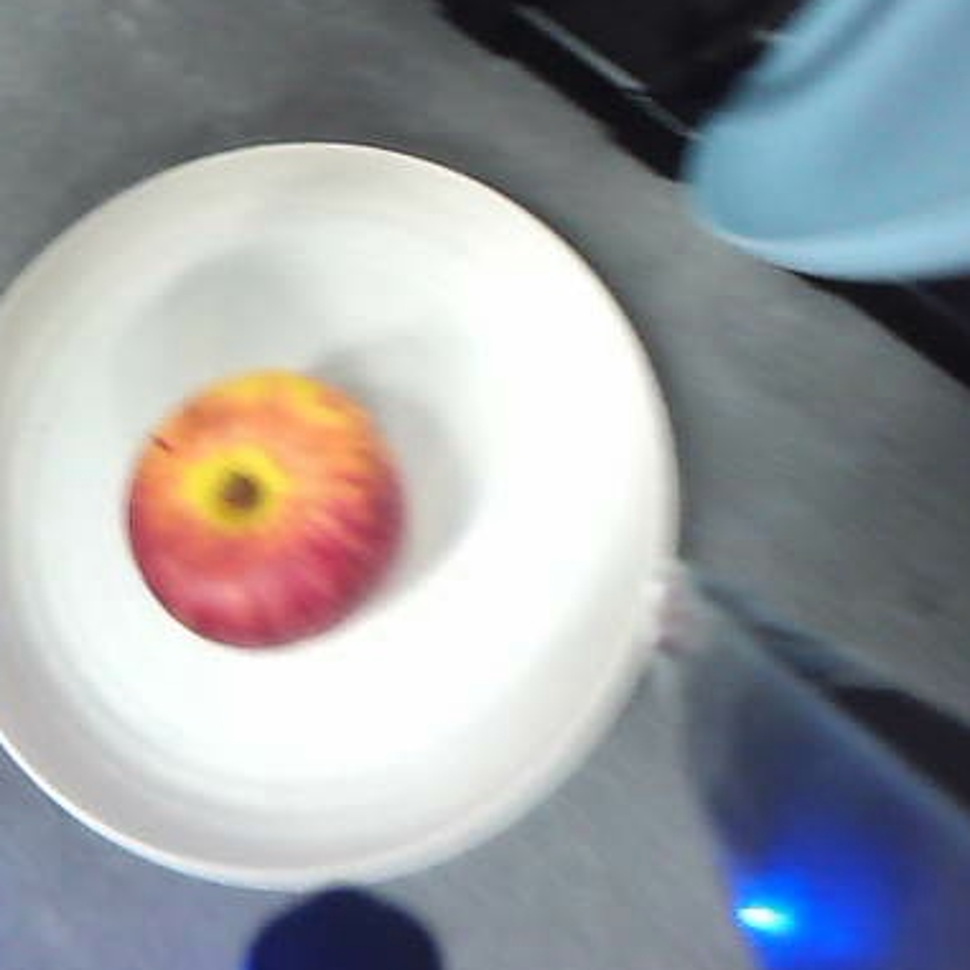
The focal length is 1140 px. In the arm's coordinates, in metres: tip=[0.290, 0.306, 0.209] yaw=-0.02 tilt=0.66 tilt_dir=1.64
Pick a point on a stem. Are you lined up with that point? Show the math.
Stem: pixel (240, 490)
Spot straight below the gripper: (365, 663)
Offset right in the picture ≈ -0.028 m
Offset up in the picture ≈ 0.035 m
Picture right, in the arm's axes = (cos(yaw), sin(yaw)) = (cos(-0.02), sin(-0.02)) = (1.000, -0.020)
Picture up, in the arm's axes = (-sin(yaw), cos(yaw)) = (0.020, 1.000)
Move = offset right × picture right + offset up × picture up = -0.028 × (1.000, -0.020) + 0.035 × (0.020, 1.000) = (-0.027, 0.036) m
New position = tip + move = (0.290, 0.306) + (-0.027, 0.036) = (0.263, 0.342) m
Distance to move = √((-0.027)² + 0.036²) = 0.045 m
Lined up (within 0.02 m)? 0.045 ≥ 0.02, so no
